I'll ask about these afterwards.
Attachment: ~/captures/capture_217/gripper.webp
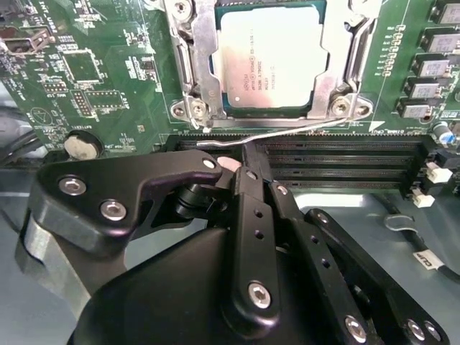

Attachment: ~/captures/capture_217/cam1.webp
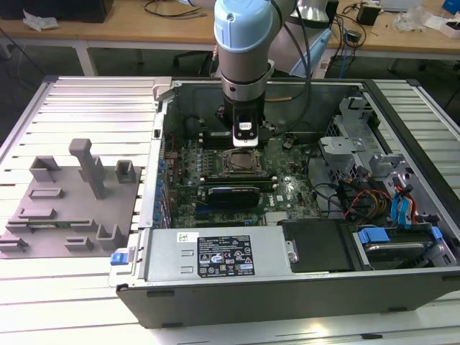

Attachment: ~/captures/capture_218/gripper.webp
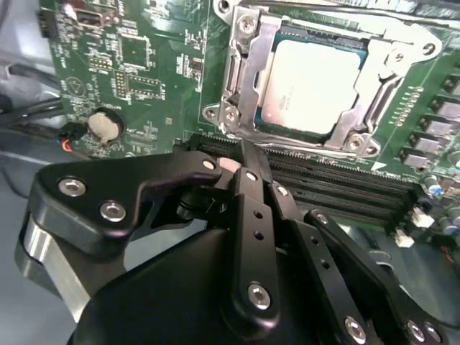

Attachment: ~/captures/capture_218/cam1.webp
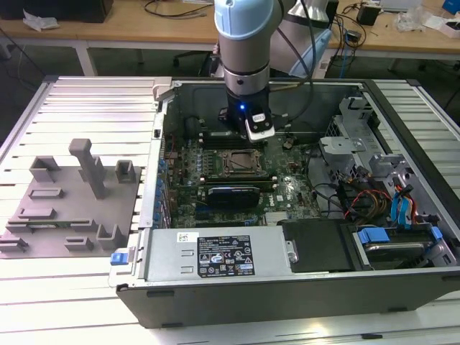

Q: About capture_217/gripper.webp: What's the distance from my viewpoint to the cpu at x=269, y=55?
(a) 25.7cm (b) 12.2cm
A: b
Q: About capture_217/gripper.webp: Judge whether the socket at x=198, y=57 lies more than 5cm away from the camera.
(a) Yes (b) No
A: a
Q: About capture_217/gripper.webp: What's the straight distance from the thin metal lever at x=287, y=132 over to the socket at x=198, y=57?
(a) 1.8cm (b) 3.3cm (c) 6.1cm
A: c
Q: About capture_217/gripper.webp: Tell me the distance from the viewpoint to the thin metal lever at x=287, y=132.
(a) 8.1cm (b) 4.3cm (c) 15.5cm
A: c
